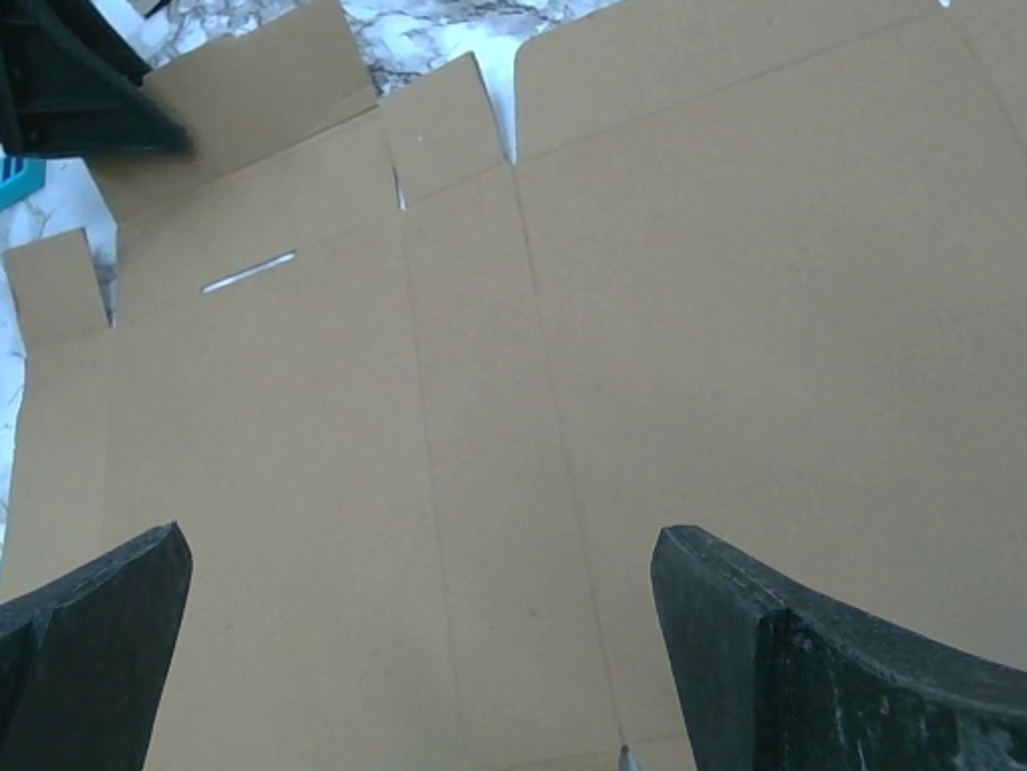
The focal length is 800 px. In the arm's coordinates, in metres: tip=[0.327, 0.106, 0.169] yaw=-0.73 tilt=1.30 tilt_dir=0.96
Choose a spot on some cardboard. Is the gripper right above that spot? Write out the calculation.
Cardboard: at (766, 298)
Going straight down, the gripper lands at: (600, 647)
Offset right in the image ≈ 0.075 m
Offset up in the image ≈ 0.125 m
Image right, in the arm's axes = (cos(yaw), sin(yaw)) = (cos(-0.73), sin(-0.73)) = (0.745, -0.667)
Image up, in the arm's axes = (-sin(yaw), cos(yaw)) = (0.667, 0.745)
Move = offset right × image right + offset up × image up = 0.075 × (0.745, -0.667) + 0.125 × (0.667, 0.745) = (0.139, 0.043) m
Target = tip + move = (0.327, 0.106) + (0.139, 0.043) = (0.466, 0.149) m
Distance to move = √(0.139² + 0.043²) = 0.145 m
Lined up (within 0.02 m)? 0.145 ≥ 0.02, so no
